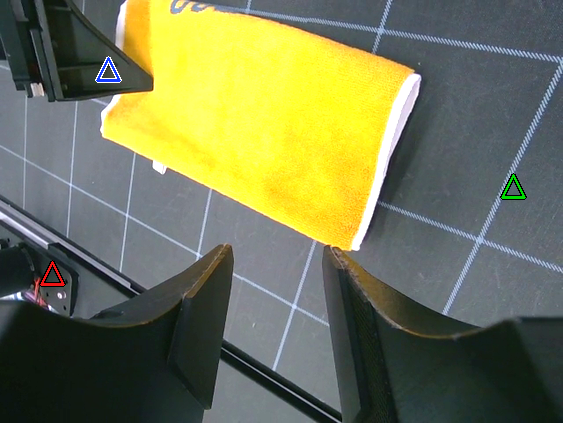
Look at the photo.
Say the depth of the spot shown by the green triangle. That's 204 mm.
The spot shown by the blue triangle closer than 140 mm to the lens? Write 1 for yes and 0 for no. 0
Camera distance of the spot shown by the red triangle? It's 446 mm away.
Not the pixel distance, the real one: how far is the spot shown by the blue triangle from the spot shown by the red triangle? Roughly 304 mm in a straight line.
